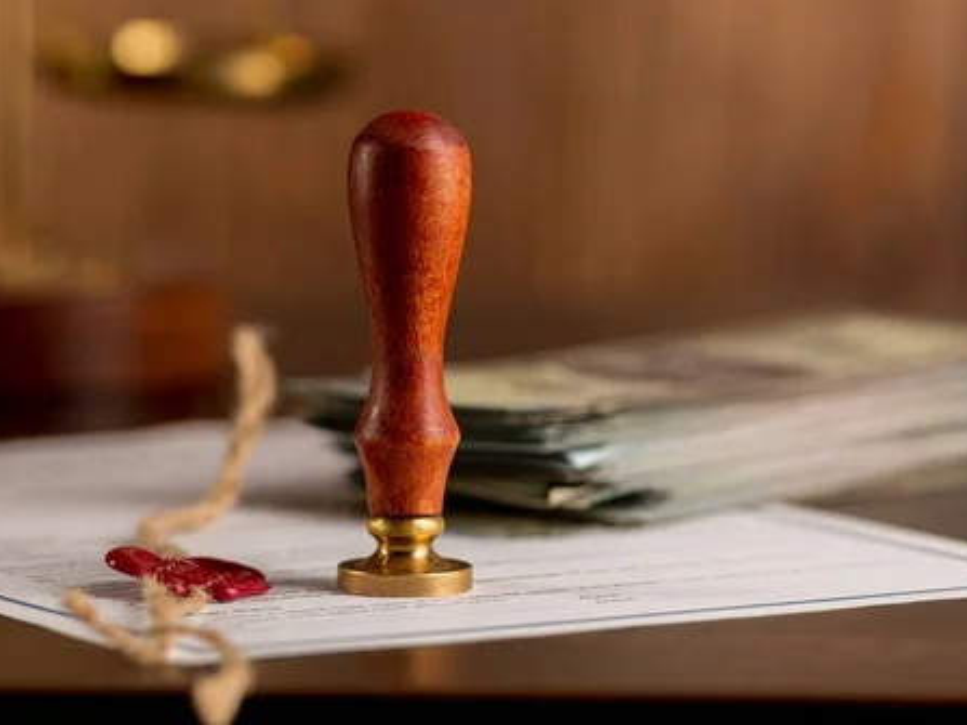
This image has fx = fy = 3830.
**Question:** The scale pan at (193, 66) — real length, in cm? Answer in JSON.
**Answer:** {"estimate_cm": 9}

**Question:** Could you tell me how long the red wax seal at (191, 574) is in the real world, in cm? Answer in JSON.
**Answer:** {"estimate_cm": 3}

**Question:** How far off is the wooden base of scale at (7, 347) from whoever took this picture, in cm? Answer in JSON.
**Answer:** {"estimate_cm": 108}

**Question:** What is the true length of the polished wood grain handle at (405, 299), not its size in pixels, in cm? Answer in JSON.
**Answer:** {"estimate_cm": 8}

